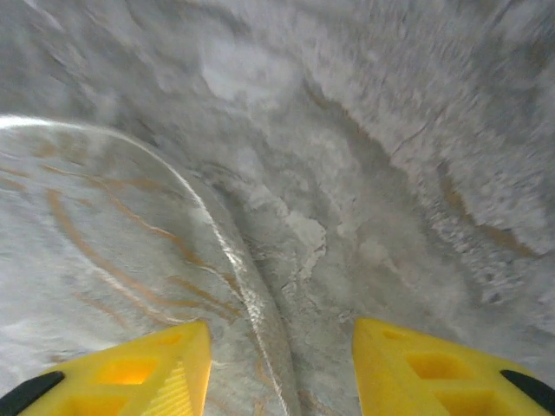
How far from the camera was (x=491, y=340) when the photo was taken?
0.098 metres

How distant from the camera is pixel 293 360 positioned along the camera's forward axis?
100mm

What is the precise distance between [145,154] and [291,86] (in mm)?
42

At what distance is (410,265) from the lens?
0.308 feet

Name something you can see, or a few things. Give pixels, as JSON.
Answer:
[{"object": "thin lace", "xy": [227, 250]}]

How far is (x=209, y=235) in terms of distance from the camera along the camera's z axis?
0.092 metres

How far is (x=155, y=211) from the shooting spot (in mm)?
91

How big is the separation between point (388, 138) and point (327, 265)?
3.8 cm

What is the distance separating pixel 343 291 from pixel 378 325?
0.014 m

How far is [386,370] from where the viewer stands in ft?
0.226

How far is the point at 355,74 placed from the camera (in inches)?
3.32

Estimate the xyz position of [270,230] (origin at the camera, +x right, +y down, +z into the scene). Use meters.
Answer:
(-0.002, 0.006, 0.092)

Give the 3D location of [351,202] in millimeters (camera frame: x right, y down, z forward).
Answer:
(19, -2, 91)

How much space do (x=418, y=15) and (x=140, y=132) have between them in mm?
75

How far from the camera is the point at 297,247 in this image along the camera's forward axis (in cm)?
9.3
